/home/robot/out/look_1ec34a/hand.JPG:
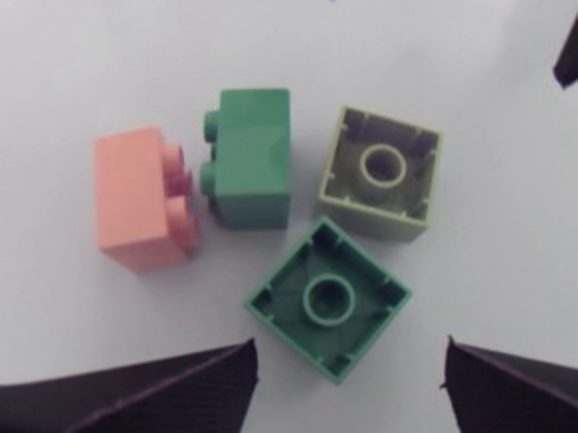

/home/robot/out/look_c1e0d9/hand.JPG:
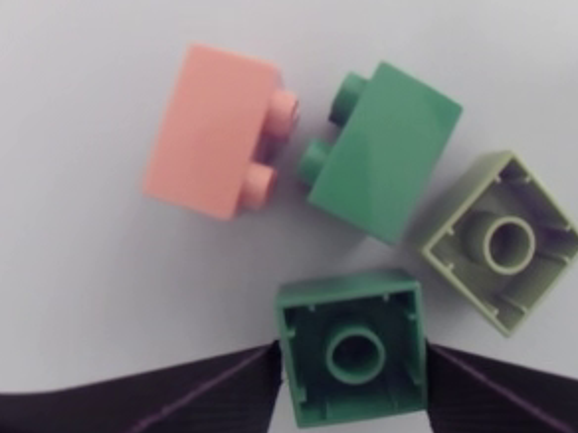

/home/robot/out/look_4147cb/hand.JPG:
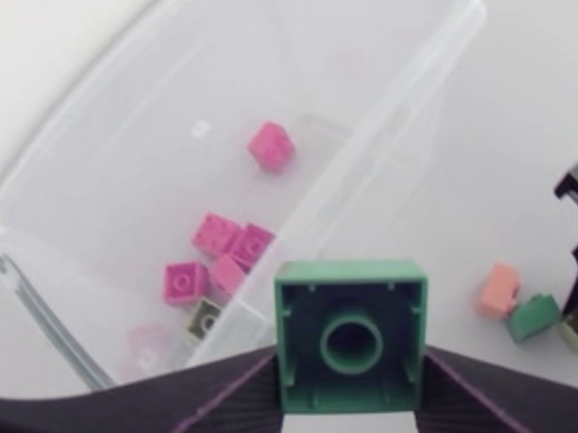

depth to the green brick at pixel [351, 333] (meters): 0.095
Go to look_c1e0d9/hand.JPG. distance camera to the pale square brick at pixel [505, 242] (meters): 0.098
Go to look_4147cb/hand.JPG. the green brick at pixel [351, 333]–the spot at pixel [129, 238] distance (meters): 0.267
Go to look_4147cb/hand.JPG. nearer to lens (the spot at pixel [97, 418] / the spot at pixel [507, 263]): spot at pixel [97, 418]
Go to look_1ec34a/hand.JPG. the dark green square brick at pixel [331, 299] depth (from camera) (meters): 0.118
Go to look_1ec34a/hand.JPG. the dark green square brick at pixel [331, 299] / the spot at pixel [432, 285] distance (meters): 0.038
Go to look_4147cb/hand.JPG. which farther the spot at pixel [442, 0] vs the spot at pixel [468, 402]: spot at pixel [442, 0]
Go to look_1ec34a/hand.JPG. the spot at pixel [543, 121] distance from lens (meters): 0.157
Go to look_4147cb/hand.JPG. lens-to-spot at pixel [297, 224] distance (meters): 0.168
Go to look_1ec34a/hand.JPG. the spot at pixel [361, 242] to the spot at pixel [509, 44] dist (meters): 0.114
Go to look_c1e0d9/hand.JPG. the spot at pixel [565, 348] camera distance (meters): 0.114
